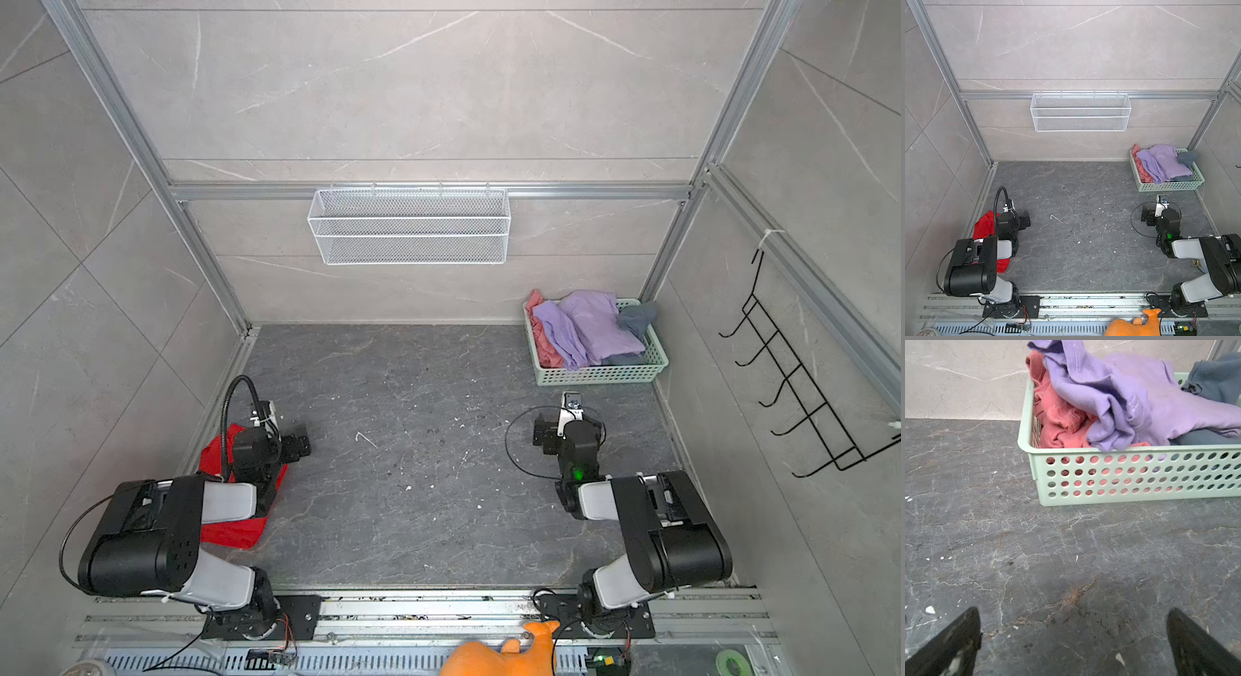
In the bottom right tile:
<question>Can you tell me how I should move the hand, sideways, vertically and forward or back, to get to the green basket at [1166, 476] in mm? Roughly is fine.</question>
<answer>right by 110 mm, up by 19 mm, forward by 150 mm</answer>
